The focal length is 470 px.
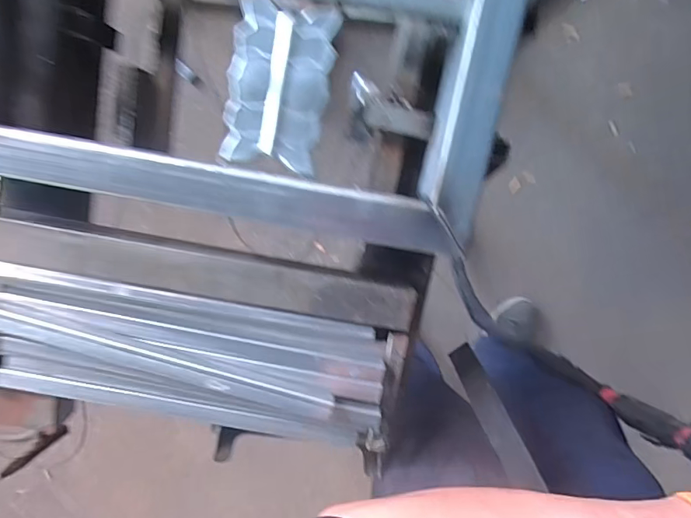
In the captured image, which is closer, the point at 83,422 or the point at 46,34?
the point at 46,34

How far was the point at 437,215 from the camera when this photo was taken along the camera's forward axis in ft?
1.257

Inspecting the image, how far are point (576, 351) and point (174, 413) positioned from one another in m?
1.261

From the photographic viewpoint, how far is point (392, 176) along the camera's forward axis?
17.34 inches

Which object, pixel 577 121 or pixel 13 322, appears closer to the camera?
pixel 13 322

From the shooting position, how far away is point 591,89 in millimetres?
1229

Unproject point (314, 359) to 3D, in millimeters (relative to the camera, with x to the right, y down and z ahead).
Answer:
(-31, 99, 461)

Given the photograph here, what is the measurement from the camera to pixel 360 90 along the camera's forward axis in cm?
43.5

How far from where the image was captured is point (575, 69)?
4.025 ft

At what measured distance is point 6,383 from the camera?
474 mm

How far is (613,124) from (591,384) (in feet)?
2.539

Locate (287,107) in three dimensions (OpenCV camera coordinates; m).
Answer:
(-0.048, -0.127, 0.388)

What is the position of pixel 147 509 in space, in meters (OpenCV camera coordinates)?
(-0.664, 0.835, 1.562)

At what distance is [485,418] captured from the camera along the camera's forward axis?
525 mm

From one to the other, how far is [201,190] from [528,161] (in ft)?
3.897

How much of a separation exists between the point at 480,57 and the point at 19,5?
39.2cm

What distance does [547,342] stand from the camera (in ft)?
4.554

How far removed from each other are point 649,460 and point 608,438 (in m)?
0.052

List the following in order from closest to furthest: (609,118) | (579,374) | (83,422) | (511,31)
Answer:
(511,31) < (579,374) < (609,118) < (83,422)

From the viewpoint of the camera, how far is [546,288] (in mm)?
1399

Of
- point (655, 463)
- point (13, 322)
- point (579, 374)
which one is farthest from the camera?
point (579, 374)

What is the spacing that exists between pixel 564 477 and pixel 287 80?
0.581 metres

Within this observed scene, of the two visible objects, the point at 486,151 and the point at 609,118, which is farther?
the point at 609,118
